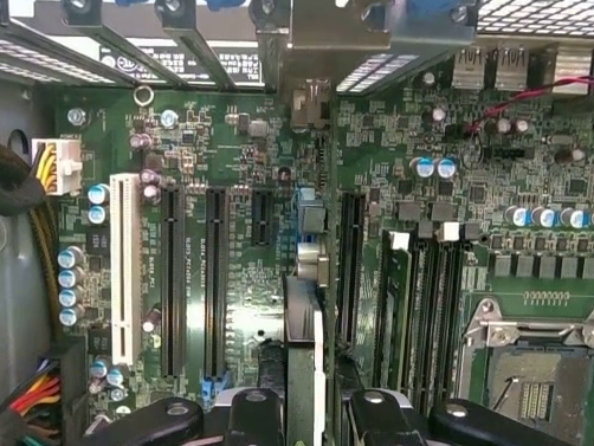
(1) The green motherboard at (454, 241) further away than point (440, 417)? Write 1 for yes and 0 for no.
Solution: 1
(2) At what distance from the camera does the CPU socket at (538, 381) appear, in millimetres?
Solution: 231 millimetres or so.
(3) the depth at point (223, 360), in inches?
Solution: About 8.7 inches.
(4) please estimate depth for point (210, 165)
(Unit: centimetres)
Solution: Approximately 20.9 centimetres.
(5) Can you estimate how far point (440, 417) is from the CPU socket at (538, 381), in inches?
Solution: Just about 6.3 inches.
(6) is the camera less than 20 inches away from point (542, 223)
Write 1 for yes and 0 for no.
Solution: 1
